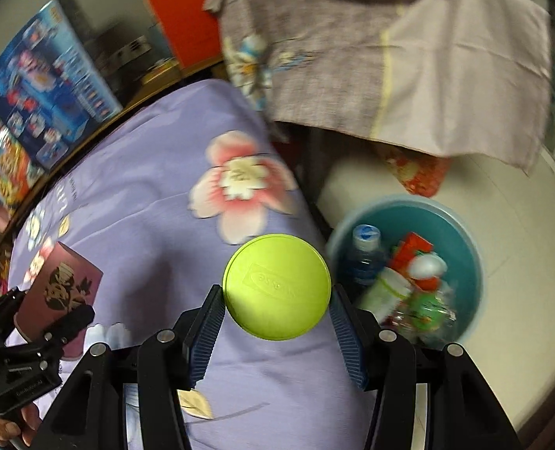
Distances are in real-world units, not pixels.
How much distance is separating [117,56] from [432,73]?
1.169m

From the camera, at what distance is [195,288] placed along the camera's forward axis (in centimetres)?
24.4

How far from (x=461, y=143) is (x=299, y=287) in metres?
0.508

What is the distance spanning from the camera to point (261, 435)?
0.155 metres

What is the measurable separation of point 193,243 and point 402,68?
520mm

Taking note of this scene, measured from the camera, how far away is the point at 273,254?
0.391 ft

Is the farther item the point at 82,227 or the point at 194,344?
the point at 82,227

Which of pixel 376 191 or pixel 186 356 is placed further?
pixel 376 191

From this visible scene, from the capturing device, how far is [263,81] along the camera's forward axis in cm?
62.2

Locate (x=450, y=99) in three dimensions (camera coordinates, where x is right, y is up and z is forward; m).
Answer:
(0.340, 0.250, 0.337)

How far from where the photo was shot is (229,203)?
0.285 m

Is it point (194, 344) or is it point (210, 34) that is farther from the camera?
point (210, 34)

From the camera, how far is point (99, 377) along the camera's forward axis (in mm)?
46

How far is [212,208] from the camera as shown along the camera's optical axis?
291 mm

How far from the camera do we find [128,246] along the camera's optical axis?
30.4 cm

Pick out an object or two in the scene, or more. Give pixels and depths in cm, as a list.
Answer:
- teal basin [465,248]: 27.1 cm
- red carton [412,248]: 33.6 cm
- green round lid [277,285]: 11.4 cm

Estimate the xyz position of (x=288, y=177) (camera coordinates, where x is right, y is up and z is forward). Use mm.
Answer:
(16, 67, 331)

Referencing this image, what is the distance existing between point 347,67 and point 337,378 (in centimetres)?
55.1
